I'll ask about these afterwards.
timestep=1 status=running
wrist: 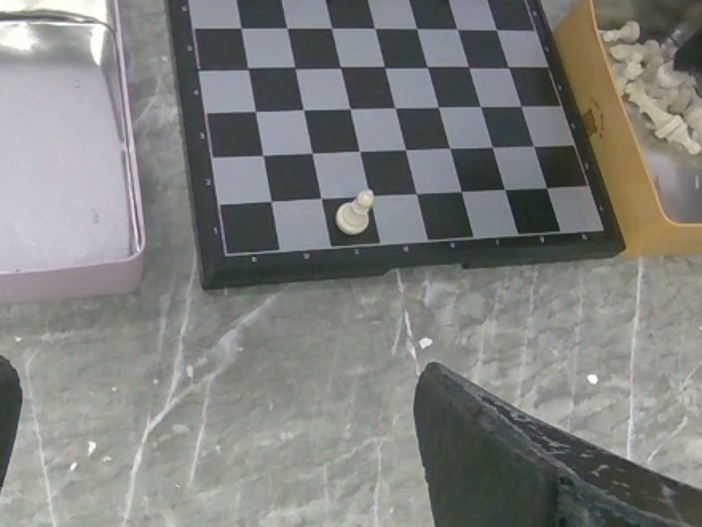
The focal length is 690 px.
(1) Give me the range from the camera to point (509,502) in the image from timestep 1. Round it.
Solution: Approximately 0.10 metres.
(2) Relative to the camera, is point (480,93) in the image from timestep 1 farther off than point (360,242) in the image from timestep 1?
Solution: Yes.
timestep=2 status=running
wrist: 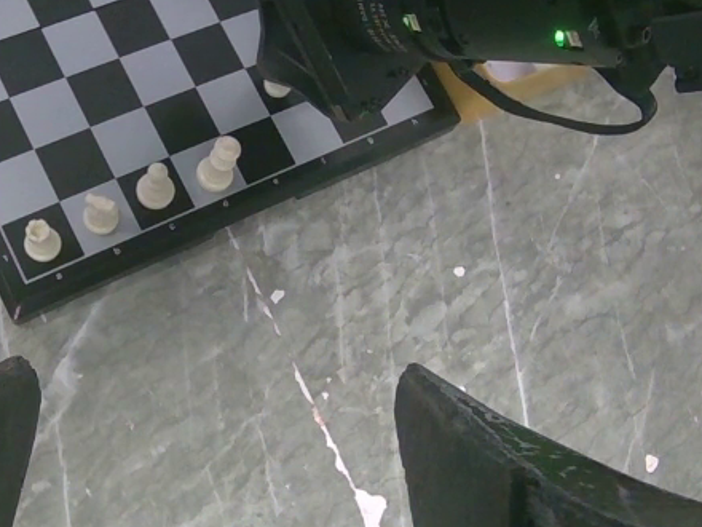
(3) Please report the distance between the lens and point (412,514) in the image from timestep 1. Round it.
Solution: Approximately 0.39 metres.
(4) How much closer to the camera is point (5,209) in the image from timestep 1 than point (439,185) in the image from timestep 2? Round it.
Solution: 0.06 metres.
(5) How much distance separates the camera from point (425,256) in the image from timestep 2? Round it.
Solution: Approximately 0.42 metres.
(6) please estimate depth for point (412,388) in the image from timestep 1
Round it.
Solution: Approximately 0.42 metres.
